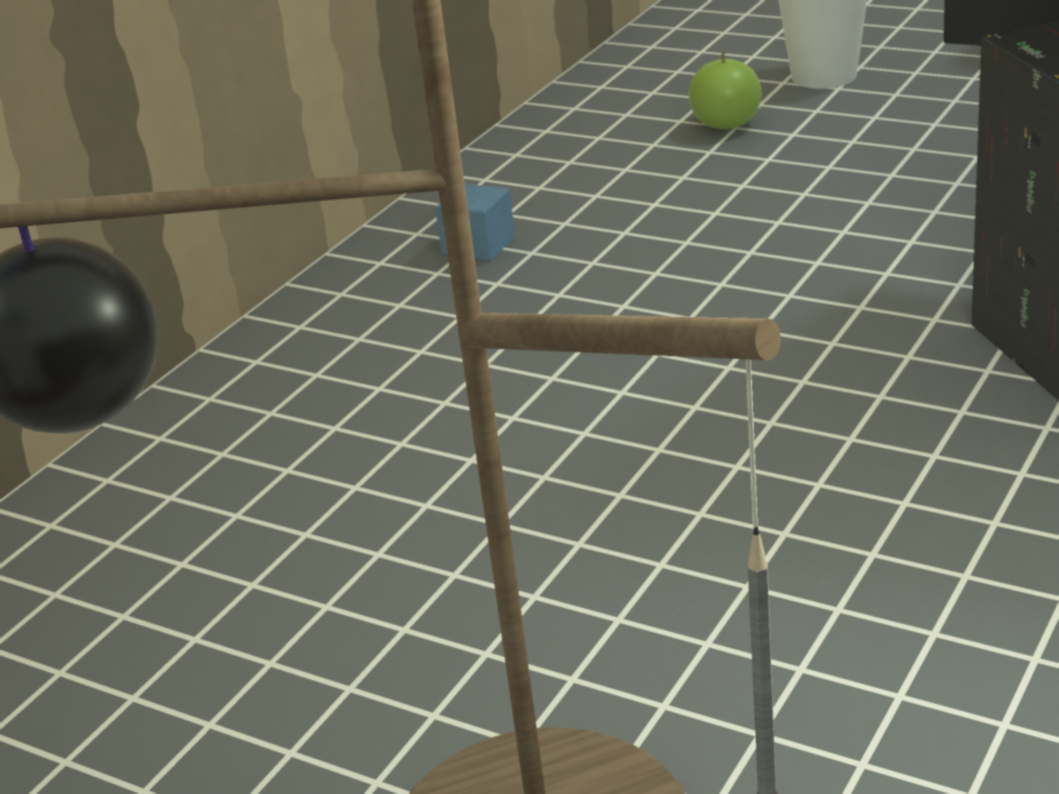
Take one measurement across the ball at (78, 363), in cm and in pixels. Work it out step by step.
Actual size ~ 6.4 cm
Edge pixels: (78, 240), (78, 430)
Size in pixels = 430 - 240 = 190 px
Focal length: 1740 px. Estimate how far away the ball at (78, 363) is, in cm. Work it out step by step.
Depth = focal length * actual size / size in pixels = 1740 * 6.4 / 190 = 58.6 cm
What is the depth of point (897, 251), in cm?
124.1
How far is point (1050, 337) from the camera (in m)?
1.046
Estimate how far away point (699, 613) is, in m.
0.918
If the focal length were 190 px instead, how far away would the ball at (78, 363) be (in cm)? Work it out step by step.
Depth = focal length * actual size / size in pixels = 190 * 6.4 / 190 = 6.4 cm
